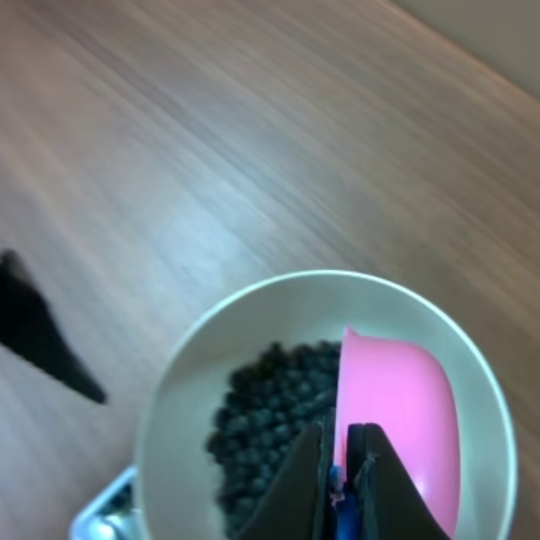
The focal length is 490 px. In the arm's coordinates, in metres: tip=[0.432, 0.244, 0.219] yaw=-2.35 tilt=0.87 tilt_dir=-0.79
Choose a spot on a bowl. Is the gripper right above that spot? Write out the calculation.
Bowl: at (294, 309)
Where the gripper would land: (339, 482)
Offset right in the image ≈ -0.026 m
Offset up in the image ≈ 0.086 m
Image right, in the arm's axes = (cos(yaw), sin(yaw)) = (cos(-2.35), sin(-2.35)) = (-0.703, -0.711)
Image up, in the arm's axes = (-sin(yaw), cos(yaw)) = (0.711, -0.703)
Move = offset right * image right + offset up * image up = -0.026 * (-0.703, -0.711) + 0.086 * (0.711, -0.703) = (0.079, -0.042) m
Goal = tip + move = (0.432, 0.244) + (0.079, -0.042) = (0.511, 0.202) m
Distance to move = sqrt(0.079^2 + (-0.042)^2) = 0.089 m
Lined up (within 0.02 m)? 0.089 >= 0.02, so no
